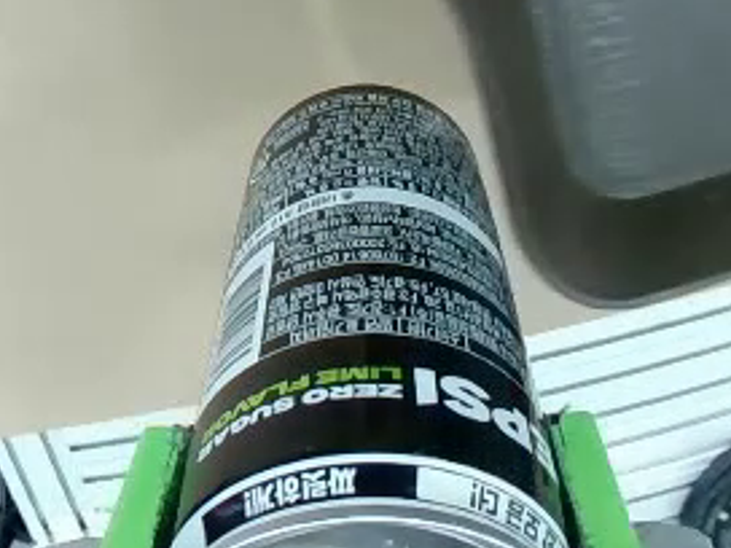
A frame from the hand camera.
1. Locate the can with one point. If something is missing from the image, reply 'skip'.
column 369, row 329
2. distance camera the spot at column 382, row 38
414 mm
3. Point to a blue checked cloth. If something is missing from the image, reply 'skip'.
skip
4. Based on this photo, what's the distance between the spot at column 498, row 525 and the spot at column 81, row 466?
618 mm
